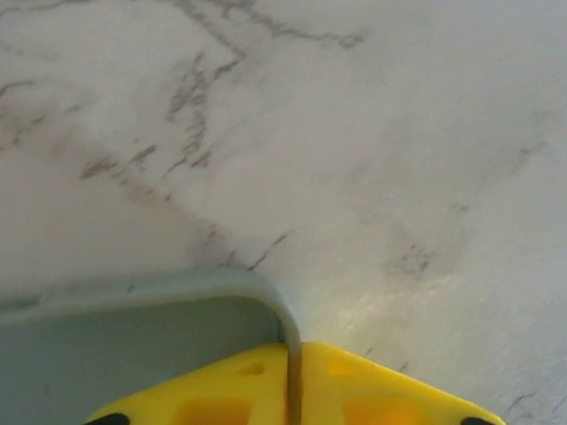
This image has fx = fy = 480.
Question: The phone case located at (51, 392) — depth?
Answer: Estimated at 3.3 inches.

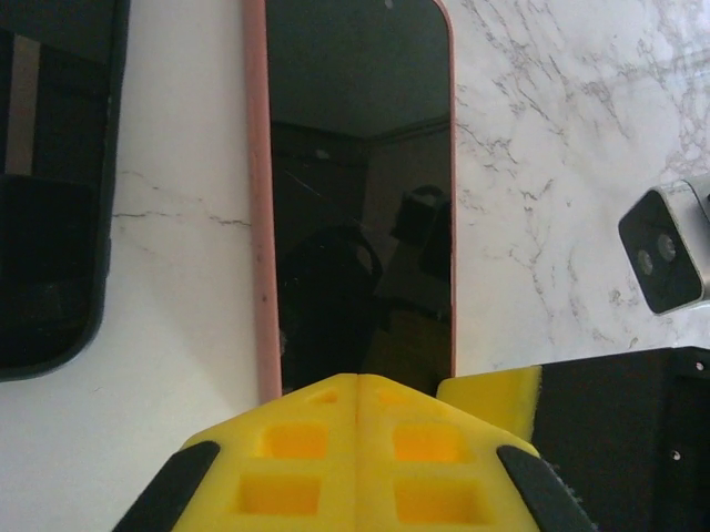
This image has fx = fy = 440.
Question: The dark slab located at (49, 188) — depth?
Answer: Estimated at 3.3 inches.

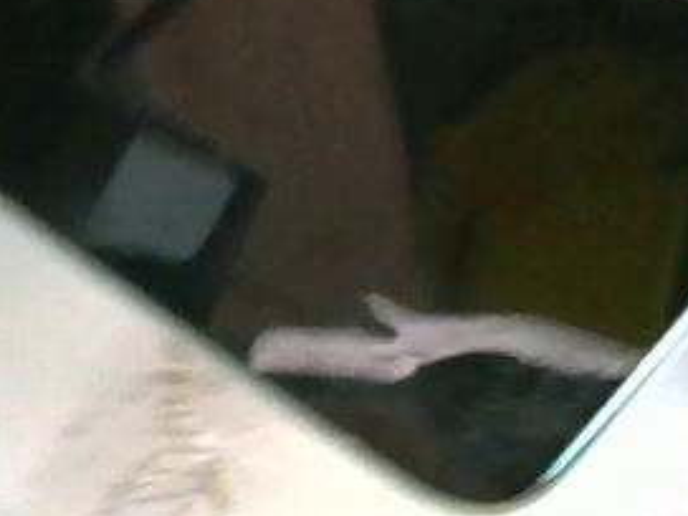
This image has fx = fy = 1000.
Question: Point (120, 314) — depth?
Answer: Estimated at 6.0 inches.

